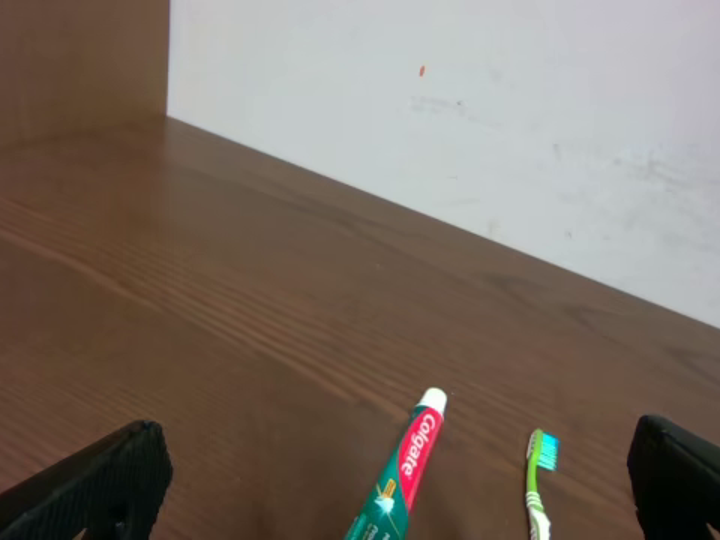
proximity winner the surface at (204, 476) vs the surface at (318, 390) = The surface at (204, 476).
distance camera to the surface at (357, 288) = 45.6 cm.
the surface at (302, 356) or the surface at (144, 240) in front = The surface at (302, 356).
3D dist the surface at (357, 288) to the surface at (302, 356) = 11.1 cm.
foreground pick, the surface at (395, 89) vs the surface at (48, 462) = The surface at (48, 462).
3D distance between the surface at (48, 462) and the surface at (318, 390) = 15.5 cm.
